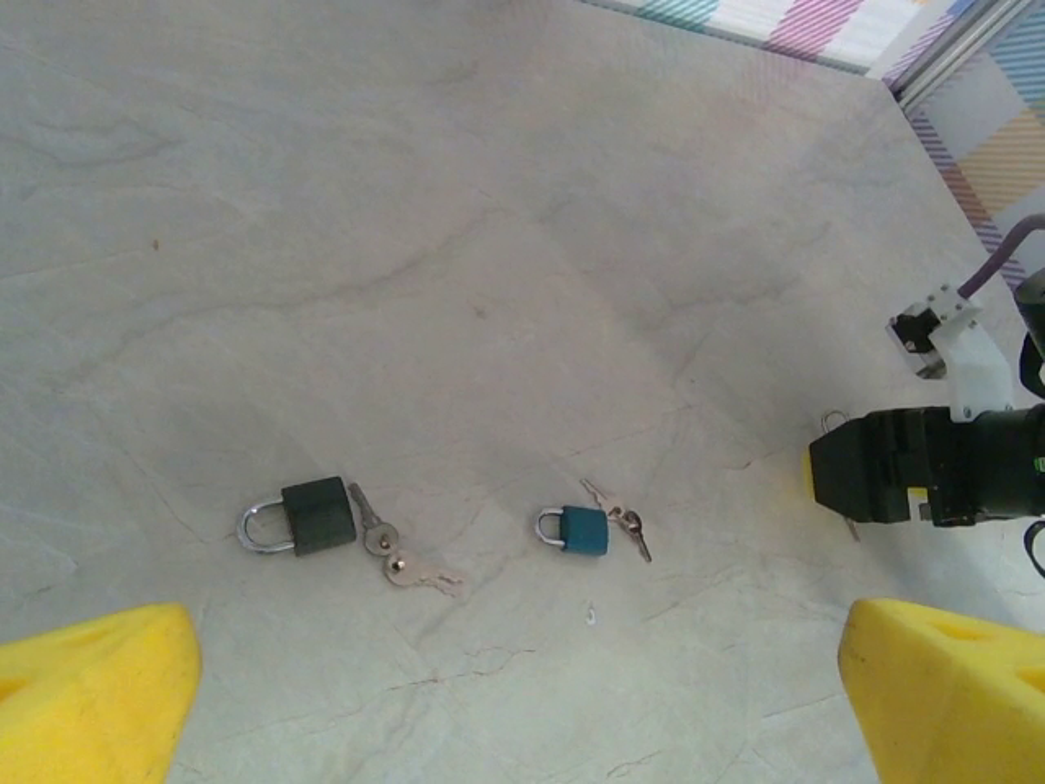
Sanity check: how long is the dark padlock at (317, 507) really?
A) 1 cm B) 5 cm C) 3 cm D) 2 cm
B)

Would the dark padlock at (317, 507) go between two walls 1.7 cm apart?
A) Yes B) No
B)

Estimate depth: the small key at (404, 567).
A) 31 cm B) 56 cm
A)

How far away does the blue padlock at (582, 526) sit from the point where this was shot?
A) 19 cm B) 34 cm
B)

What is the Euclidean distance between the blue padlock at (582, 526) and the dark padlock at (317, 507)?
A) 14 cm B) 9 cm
A)

